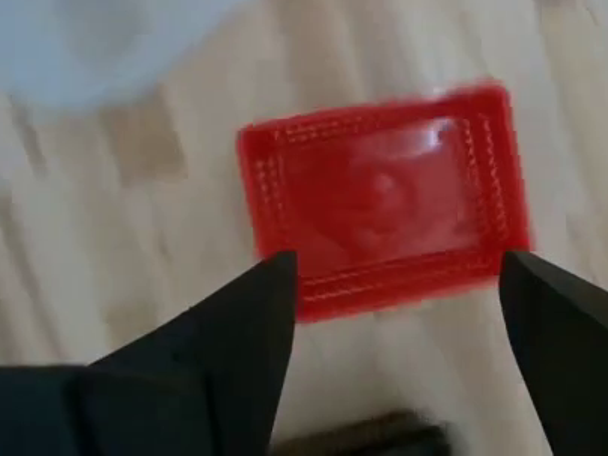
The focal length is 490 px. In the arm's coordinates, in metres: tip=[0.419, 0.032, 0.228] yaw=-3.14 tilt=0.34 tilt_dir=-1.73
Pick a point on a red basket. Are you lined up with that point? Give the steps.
Red basket: pixel (380, 200)
Spot straight below the gripper: (343, 206)
Gap right in the picture ~ 0.025 m
Gap up in the picture ~ 0.004 m
Picture right, in the arm's axes = (cos(yaw), sin(yaw)) = (cos(-3.14), sin(-3.14)) = (-1.000, -0.002)
Picture up, in the arm's axes = (-sin(yaw), cos(yaw)) = (0.002, -1.000)
Move = gap right * picture right + gap up * picture up = 0.025 * (-1.000, -0.002) + 0.004 * (0.002, -1.000) = (-0.025, -0.004) m
Goal = tip + move = (0.419, 0.032) + (-0.025, -0.004) = (0.394, 0.028) m
Distance to move = sqrt((-0.025)**2 + (-0.004)**2) = 0.025 m
Lined up (within 0.02 m)? 0.025 >= 0.02, so no
